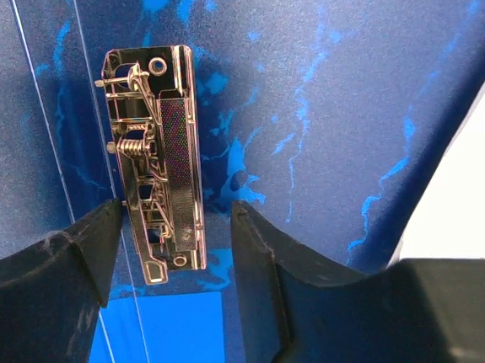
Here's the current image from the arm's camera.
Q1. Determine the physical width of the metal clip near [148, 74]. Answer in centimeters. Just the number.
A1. 2.9

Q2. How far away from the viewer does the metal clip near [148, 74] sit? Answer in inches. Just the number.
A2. 4.6

